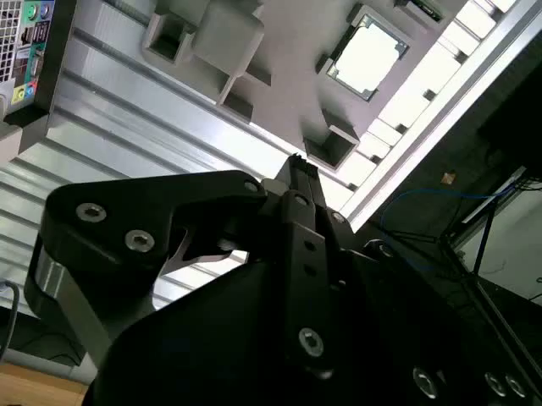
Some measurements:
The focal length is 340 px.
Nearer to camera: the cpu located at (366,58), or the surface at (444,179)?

cpu located at (366,58)

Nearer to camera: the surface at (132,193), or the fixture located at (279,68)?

surface at (132,193)

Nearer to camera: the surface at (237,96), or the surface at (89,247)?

surface at (89,247)

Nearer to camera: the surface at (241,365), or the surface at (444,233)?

surface at (241,365)

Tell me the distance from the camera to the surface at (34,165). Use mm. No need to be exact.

352

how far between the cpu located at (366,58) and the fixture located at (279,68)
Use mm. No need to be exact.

74

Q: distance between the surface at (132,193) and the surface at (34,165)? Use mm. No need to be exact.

338

